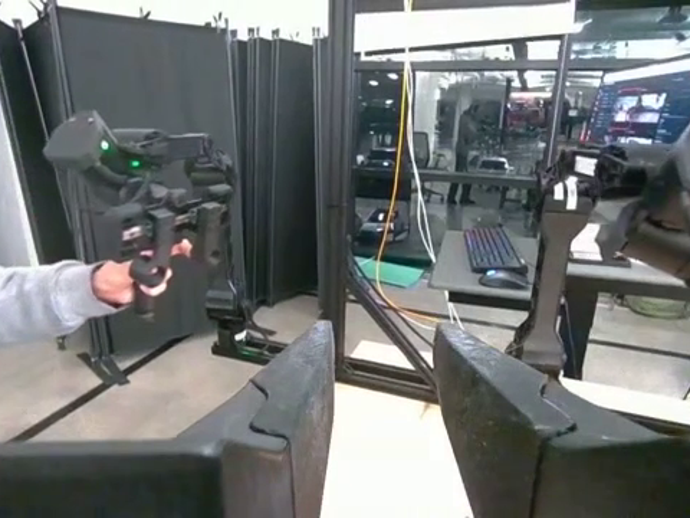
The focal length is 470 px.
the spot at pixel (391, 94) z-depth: 141.8 in
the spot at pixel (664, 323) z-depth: 116.5 in
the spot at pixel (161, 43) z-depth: 87.7 in
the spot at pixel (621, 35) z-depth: 126.3 in
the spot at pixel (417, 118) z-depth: 145.5 in
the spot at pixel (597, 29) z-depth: 126.2 in
